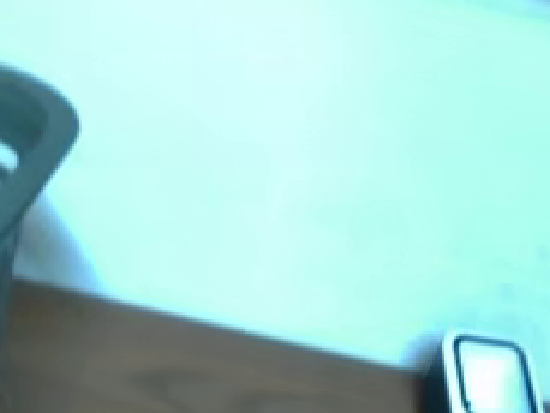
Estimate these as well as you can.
Q1. Determine the distance from the surface at (507,380) to the surface at (97,30).
A. 455 mm
B. 252 mm
C. 77 mm
D. 139 mm
A1. A. 455 mm

Q2. Which is closer to where the photo was taken from, the surface at (75,10) or the surface at (368,298)?
A. the surface at (368,298)
B. the surface at (75,10)
A2. B. the surface at (75,10)

Q3. How far does the camera sit from the surface at (311,200)?
A. 699 mm
B. 3027 mm
C. 6297 mm
D. 1455 mm
A3. A. 699 mm

Q4. Let me check the distance from the surface at (82,159) to the surface at (75,10).
A. 54 mm
B. 199 mm
C. 84 mm
D. 129 mm
A4. D. 129 mm

Q5. How far away from the viewer does the surface at (507,380) sit?
A. 326 mm
B. 678 mm
A5. B. 678 mm

Q6. What's the distance between the surface at (311,200) and the surface at (488,313)?
A. 208 mm
B. 456 mm
A6. A. 208 mm

